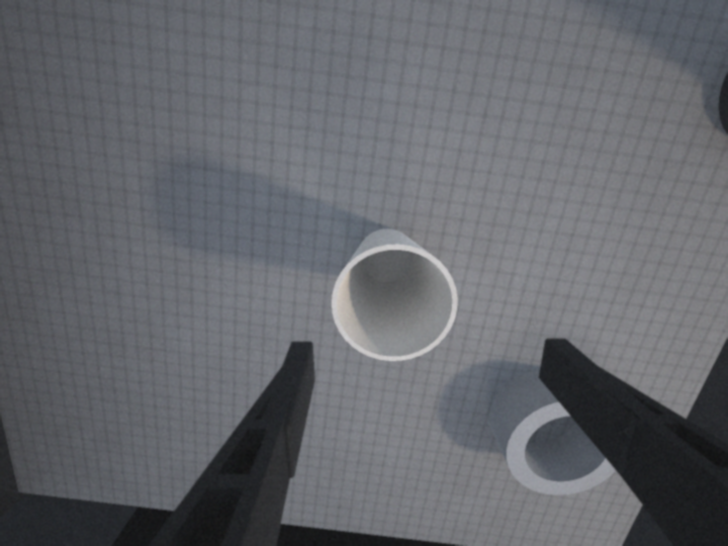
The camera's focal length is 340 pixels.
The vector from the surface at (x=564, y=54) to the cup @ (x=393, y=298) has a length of 0.230 m.
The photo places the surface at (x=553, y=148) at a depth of 0.279 m.
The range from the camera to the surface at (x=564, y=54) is 0.259 m.
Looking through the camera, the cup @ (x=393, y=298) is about 0.281 m away.
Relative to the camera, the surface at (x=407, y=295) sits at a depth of 0.276 m.
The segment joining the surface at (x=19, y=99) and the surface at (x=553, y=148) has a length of 0.441 m.
